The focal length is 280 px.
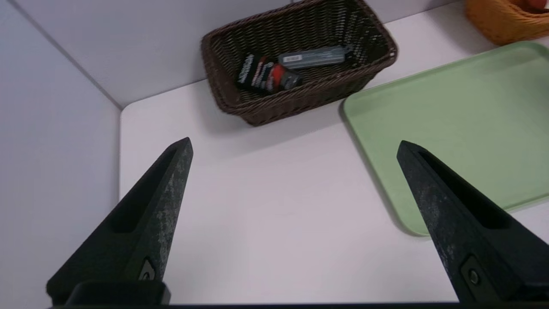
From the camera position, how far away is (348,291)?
363 millimetres

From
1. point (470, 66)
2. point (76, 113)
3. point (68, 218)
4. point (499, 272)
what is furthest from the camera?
point (470, 66)

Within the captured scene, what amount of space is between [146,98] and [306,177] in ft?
1.297

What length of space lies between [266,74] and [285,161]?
0.164 m

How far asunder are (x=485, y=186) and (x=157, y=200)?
467 millimetres

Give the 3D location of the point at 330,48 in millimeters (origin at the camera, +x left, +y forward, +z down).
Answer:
(-114, 551, -216)

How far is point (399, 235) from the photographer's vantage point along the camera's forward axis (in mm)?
387

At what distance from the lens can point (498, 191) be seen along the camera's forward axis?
0.392 meters

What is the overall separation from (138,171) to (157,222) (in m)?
0.478

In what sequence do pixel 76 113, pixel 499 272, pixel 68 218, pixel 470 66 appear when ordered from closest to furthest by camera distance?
1. pixel 499 272
2. pixel 68 218
3. pixel 76 113
4. pixel 470 66

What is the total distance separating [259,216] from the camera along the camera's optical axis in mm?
431

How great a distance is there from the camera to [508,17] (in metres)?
0.456

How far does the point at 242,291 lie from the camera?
38.2 centimetres

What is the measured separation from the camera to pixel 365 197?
0.421 meters

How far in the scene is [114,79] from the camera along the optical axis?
541 millimetres

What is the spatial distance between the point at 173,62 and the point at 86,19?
0.496 ft

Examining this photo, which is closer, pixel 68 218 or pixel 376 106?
pixel 68 218

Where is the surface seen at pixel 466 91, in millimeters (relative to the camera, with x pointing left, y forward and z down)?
(-338, 480, -113)

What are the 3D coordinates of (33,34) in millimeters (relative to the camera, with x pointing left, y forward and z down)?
(365, 416, -185)

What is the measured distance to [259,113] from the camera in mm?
455

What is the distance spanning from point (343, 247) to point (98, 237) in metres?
0.367

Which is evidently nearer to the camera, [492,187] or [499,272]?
[499,272]
